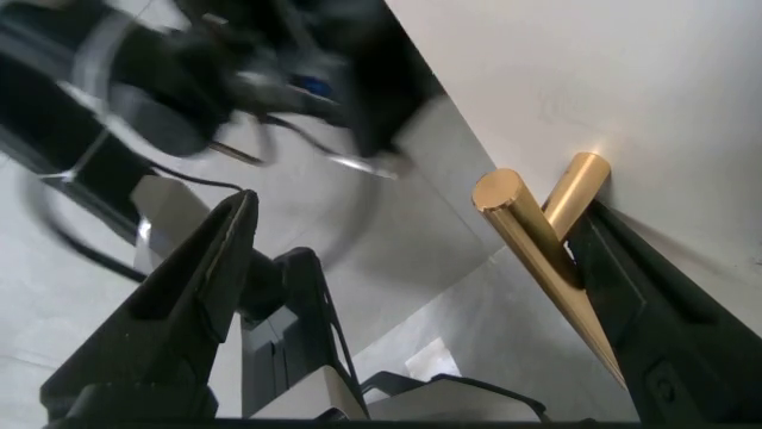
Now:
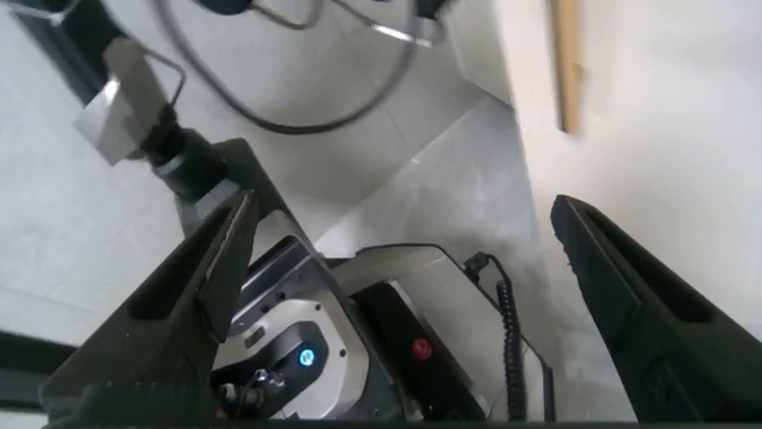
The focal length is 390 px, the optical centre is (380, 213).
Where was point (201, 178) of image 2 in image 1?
[259, 303]
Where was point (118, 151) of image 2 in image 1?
hidden
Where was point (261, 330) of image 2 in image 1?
out of view
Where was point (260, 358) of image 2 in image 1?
out of view
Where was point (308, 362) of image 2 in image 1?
out of view
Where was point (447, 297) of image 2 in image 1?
out of view
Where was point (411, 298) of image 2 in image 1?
out of view
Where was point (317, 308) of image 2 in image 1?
out of view
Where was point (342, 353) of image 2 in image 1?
out of view
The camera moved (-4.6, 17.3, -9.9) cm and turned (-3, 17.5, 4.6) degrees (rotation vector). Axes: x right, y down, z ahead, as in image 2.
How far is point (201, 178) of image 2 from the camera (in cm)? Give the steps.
Match in image 1: (259, 303)
Lens distortion: small
Corrected for the turn = (259, 303) rotated by (3, -17.5, -4.6) degrees = (121, 310)
Parallax in y = 310 - 178 = 132 px
Pixels from centre = 310 - 213 = 97 px
Depth = (focal length × move down - pixels from centre × move ahead) / parallax = (390 × 17.3 - 97 × (-9.9)) / 132 = (6747 - (-960.3)) / 132 = 7707.3 / 132 = 58.4 cm
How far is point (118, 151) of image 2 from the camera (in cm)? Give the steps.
Match in image 1: hidden, so can't triangulate
Depth by eye ≈ 48.4 cm
